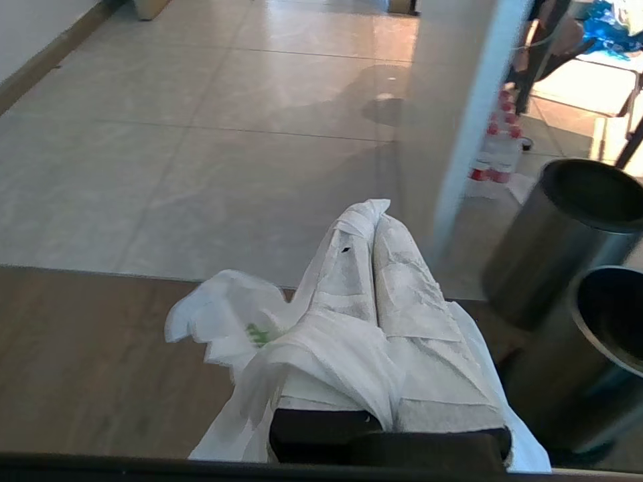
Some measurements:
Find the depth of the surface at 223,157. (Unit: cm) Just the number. 130.2
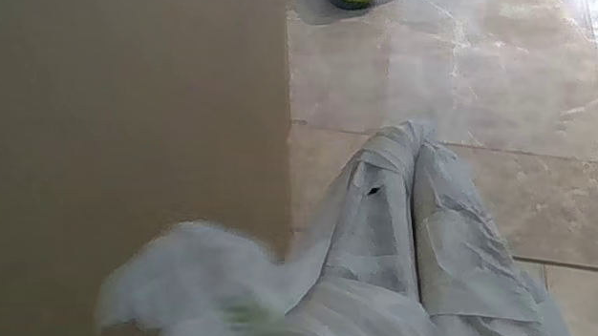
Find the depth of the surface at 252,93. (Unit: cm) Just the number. 66.3
